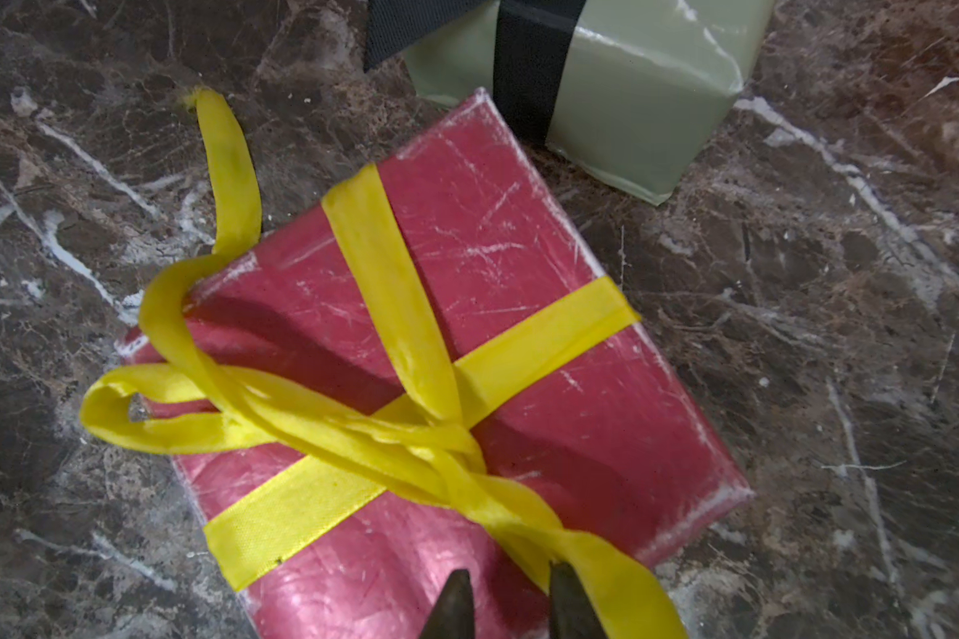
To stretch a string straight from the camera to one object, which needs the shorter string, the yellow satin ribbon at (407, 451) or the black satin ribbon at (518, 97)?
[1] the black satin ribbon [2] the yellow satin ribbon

2

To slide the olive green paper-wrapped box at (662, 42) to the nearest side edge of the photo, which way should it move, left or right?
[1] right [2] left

1

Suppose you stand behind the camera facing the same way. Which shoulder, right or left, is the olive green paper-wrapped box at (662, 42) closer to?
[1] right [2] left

1

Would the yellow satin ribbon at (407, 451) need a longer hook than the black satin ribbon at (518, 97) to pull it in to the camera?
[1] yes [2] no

2

